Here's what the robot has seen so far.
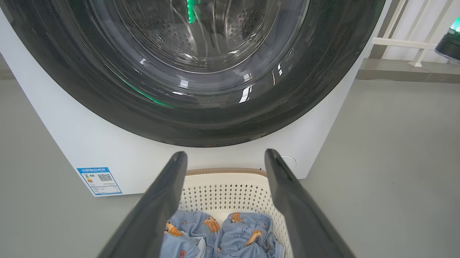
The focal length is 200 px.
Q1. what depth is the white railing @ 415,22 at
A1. Around 105.7 cm.

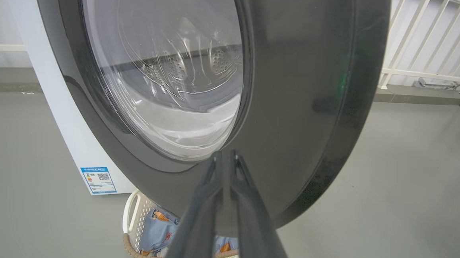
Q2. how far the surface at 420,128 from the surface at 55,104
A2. Approximately 164.8 cm.

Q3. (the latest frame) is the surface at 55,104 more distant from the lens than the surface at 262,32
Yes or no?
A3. Yes

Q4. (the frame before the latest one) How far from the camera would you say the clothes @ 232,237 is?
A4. Maybe 40.4 cm.

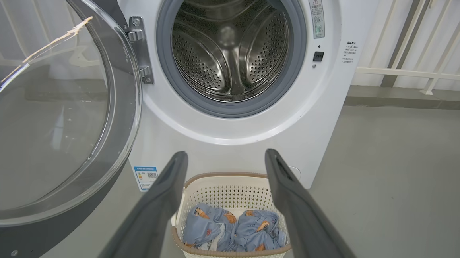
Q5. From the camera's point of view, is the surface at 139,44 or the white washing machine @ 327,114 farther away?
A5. The white washing machine @ 327,114 is the farther one.

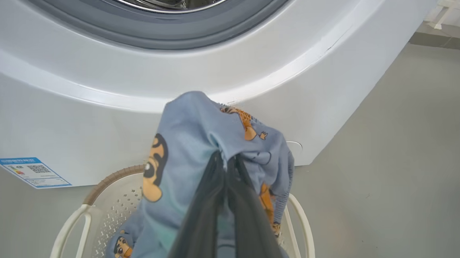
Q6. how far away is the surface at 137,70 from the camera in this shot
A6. 21.4 cm or so.

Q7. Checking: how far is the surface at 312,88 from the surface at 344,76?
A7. approx 4.2 cm

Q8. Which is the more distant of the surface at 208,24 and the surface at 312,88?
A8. The more distant is the surface at 312,88.

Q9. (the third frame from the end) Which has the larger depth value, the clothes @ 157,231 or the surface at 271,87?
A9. Looks like the clothes @ 157,231.

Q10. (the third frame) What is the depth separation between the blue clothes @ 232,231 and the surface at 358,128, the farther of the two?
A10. 50.2 cm, approximately.

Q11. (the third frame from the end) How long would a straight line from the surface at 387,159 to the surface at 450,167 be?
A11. Around 30.7 cm, point to point.

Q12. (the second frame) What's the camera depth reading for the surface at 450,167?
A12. About 83.1 cm from the camera.

